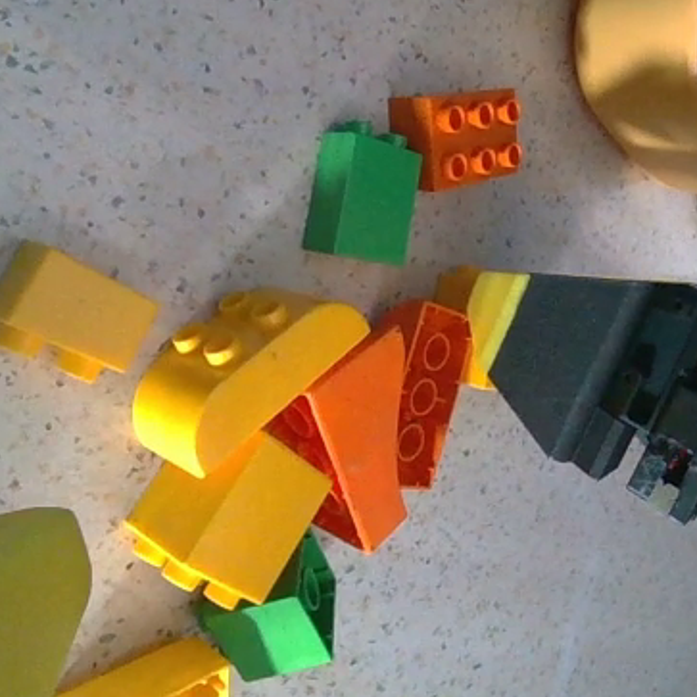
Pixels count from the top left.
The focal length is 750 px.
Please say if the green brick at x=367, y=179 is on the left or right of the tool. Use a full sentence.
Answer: To grasp the green brick at x=367, y=179, the jaws have to slide left.
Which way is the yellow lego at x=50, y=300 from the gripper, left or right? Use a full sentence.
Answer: With respect to the fingers, the yellow lego at x=50, y=300 is located on the left.
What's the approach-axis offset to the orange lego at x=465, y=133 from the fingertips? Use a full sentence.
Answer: Along the tool axis, the orange lego at x=465, y=133 sits beyond the tool tip by 18.5 centimetres.
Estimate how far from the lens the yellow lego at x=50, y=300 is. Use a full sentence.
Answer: The range from the camera to the yellow lego at x=50, y=300 is 16.7 centimetres.
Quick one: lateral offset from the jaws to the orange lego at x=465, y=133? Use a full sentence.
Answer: The side-to-side move that centers the gripper on the orange lego at x=465, y=133 is 0.4 centimetres right.
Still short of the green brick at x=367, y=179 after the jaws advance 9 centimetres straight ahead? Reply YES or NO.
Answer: YES
